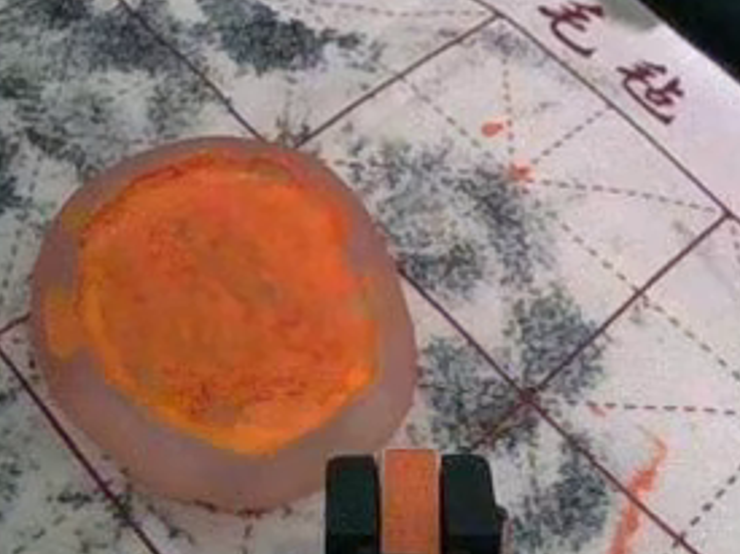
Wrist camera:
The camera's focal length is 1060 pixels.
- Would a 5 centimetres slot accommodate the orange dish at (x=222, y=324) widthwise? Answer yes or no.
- No
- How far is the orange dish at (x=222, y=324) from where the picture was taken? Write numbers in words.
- Twenty-six centimetres
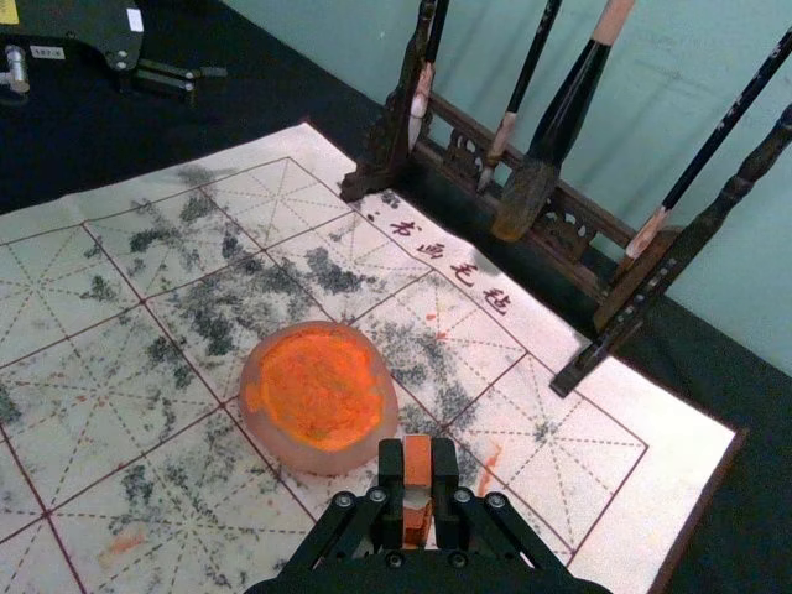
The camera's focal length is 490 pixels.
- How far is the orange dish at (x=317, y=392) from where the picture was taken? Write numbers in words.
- Thirty centimetres
